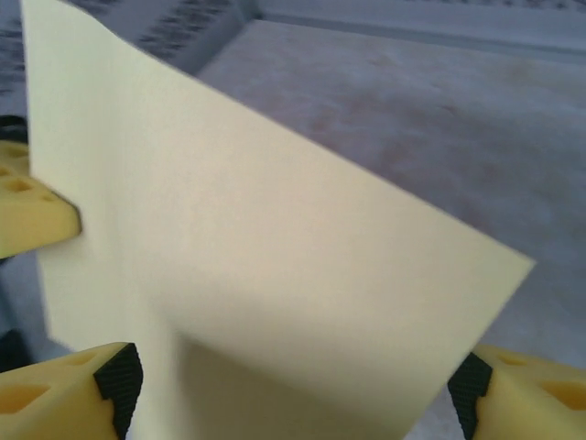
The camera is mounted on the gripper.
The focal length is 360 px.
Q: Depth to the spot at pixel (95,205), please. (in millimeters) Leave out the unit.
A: 159
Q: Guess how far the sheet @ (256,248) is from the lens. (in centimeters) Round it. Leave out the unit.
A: 10
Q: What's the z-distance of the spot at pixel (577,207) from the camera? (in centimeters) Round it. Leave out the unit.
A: 35
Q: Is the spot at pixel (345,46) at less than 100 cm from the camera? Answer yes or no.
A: Yes.
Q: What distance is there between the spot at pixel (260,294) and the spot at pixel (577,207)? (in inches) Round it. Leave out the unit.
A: 15
